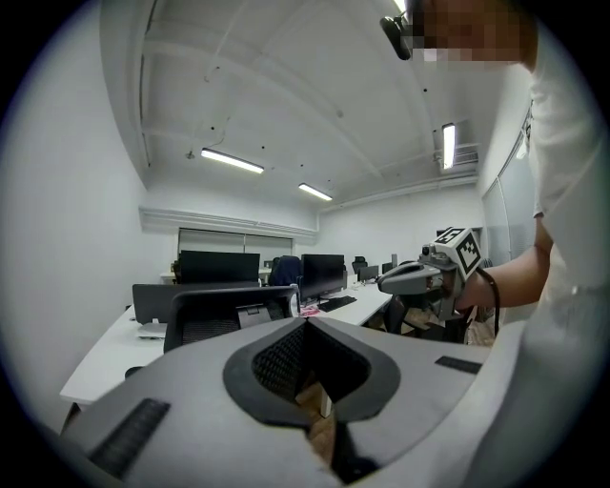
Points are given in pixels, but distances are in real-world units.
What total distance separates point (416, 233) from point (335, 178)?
2836mm

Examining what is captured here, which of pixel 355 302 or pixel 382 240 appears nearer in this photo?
pixel 355 302

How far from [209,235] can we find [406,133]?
548.0 centimetres

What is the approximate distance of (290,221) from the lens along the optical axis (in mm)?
4848

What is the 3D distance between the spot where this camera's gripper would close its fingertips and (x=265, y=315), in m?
0.192

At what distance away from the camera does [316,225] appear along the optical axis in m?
5.666

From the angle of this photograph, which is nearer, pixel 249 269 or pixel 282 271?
pixel 249 269

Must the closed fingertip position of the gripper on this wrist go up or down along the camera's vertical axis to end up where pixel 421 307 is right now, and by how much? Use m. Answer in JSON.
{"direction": "down", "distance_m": 0.060}

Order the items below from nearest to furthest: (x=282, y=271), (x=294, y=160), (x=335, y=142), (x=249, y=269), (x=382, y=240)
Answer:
1. (x=249, y=269)
2. (x=282, y=271)
3. (x=335, y=142)
4. (x=294, y=160)
5. (x=382, y=240)

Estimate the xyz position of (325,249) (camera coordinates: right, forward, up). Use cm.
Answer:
(76.7, 542.1, -16.4)

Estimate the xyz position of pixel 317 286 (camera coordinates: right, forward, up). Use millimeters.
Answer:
(118, 1322, -392)

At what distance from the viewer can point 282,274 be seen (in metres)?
2.130

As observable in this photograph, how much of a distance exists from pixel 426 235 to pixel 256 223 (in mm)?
4595

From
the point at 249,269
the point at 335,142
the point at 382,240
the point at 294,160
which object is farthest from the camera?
the point at 382,240

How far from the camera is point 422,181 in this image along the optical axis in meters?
2.967

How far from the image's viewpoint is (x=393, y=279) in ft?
0.681

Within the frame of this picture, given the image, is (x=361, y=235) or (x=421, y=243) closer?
(x=421, y=243)

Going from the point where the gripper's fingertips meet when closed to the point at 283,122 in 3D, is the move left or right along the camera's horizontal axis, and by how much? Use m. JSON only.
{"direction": "left", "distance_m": 0.417}

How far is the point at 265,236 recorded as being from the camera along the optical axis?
470.5cm

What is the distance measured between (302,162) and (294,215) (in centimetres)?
195.5

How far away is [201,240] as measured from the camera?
3.440 metres

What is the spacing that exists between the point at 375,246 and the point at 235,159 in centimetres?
421.6

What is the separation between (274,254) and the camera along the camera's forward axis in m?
4.894

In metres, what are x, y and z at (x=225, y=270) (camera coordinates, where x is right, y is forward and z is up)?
(-0.652, 1.074, -0.206)

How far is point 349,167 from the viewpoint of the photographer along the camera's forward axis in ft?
11.774

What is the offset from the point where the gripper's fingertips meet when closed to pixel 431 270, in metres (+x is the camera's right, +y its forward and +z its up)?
(0.199, 0.080, 0.012)

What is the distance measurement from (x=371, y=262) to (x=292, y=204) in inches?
128.43
